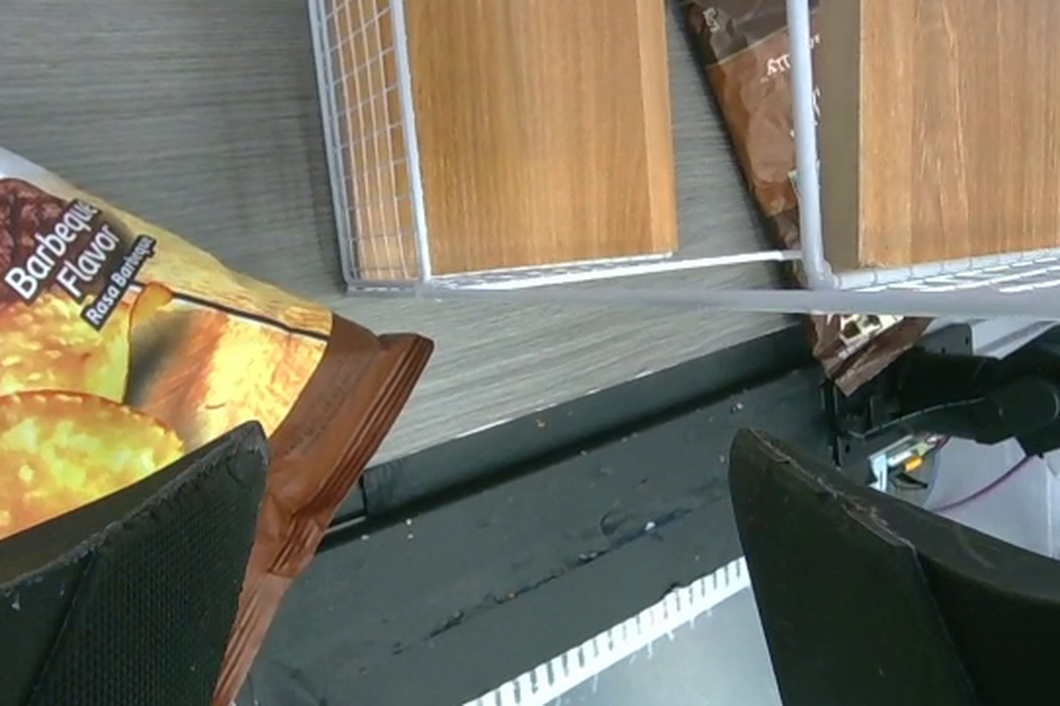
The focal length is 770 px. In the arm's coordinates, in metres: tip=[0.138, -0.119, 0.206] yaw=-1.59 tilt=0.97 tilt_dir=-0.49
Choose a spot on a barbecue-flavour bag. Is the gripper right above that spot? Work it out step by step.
Barbecue-flavour bag: at (79, 349)
Where the gripper would land: (308, 377)
Gap right in the image ≈ -0.063 m
Gap up in the image ≈ 0.012 m
Image right, in the arm's axes = (cos(yaw), sin(yaw)) = (cos(-1.59), sin(-1.59)) = (-0.019, -1.000)
Image up, in the arm's axes = (-sin(yaw), cos(yaw)) = (1.000, -0.019)
Move = gap right * image right + gap up * image up = -0.063 * (-0.019, -1.000) + 0.012 * (1.000, -0.019) = (0.013, 0.063) m
Target = tip + move = (0.138, -0.119) + (0.013, 0.063) = (0.151, -0.056) m
Distance to move = sqrt(0.013^2 + 0.063^2) = 0.064 m
Lined up (within 0.02 m)? 0.064 >= 0.02, so no
